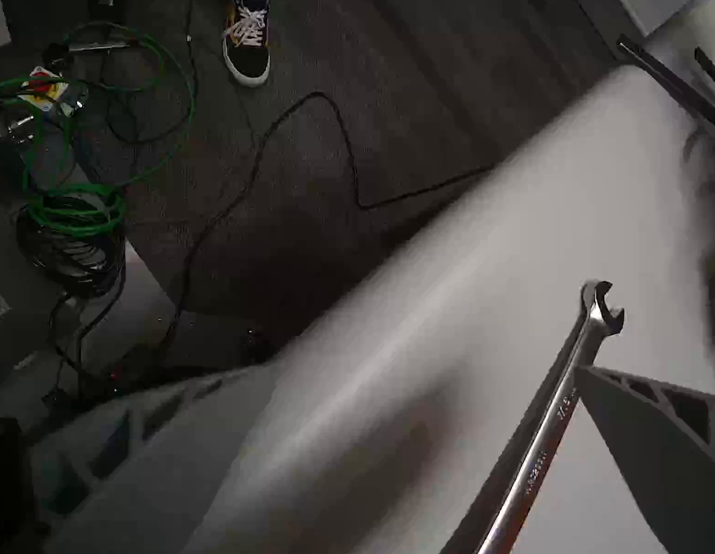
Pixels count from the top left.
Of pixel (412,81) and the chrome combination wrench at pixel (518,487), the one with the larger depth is pixel (412,81).
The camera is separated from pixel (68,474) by 6.7 cm.
